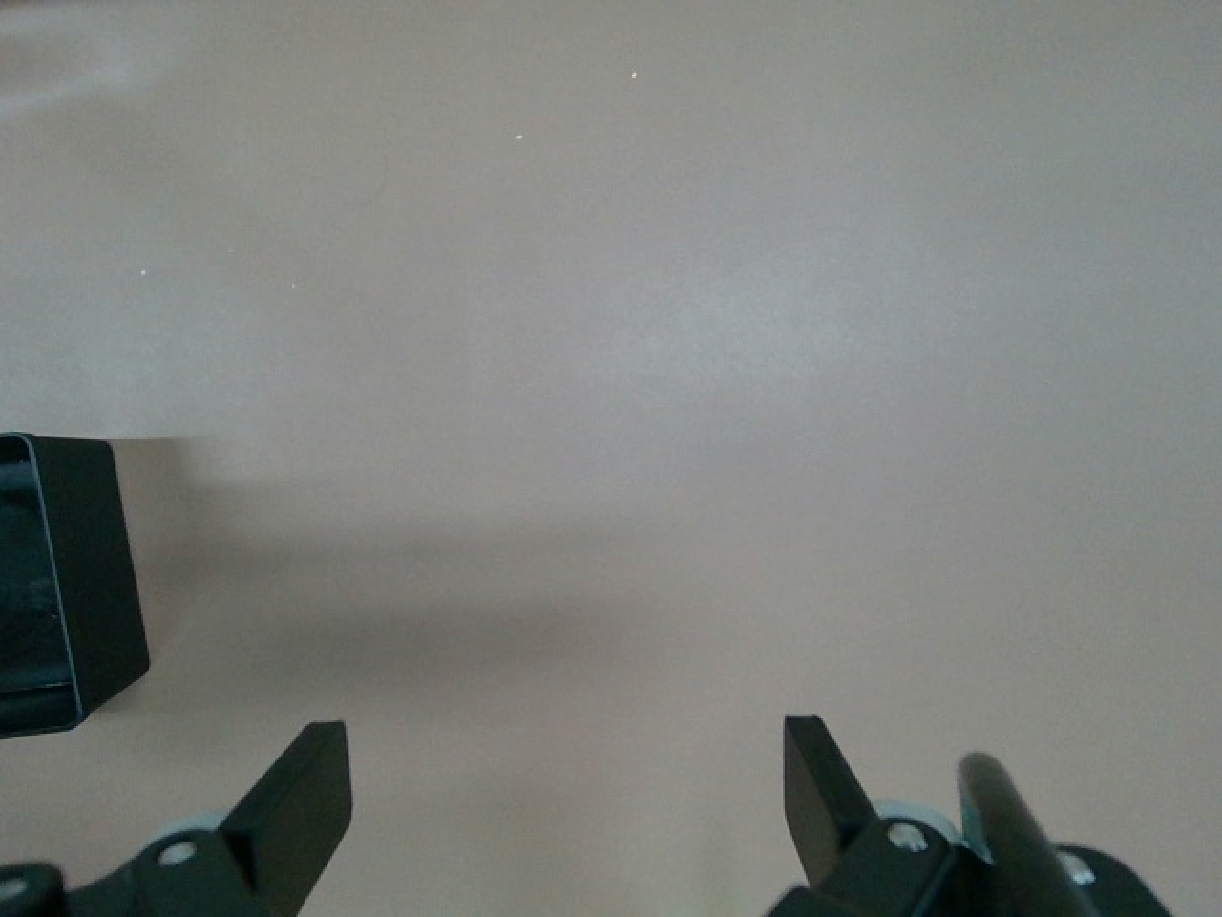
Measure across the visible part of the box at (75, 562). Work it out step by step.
True span ≈ 24.0 cm
Opposite edges: (75, 440), (75, 726)
Apparent span = 726 − 440 = 286 px
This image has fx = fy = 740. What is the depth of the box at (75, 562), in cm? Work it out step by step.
Distance from the camera = focal length × true span ÷ apparent span = 740 × 24.0 ÷ 286 = 62.1 cm
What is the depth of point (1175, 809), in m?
0.676
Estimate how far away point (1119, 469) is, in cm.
65.4
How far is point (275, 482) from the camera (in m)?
0.679
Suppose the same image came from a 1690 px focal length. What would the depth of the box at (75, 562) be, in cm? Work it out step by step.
Distance from the camera = focal length × true span ÷ apparent span = 1690 × 24.0 ÷ 286 = 141.8 cm
